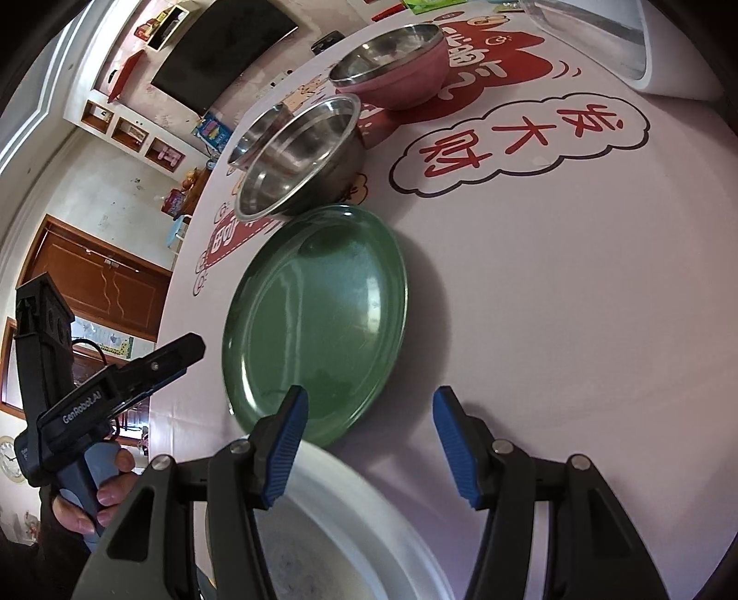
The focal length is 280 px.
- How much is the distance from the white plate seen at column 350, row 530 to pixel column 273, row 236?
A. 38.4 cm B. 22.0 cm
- B
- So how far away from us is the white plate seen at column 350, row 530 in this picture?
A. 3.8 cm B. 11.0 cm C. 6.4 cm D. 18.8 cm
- B
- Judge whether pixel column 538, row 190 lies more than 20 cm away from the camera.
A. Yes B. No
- B
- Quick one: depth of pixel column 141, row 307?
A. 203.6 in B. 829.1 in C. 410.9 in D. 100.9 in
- D
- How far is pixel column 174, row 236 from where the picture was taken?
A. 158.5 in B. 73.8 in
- B
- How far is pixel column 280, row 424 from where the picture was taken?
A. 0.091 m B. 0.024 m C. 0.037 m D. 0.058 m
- A
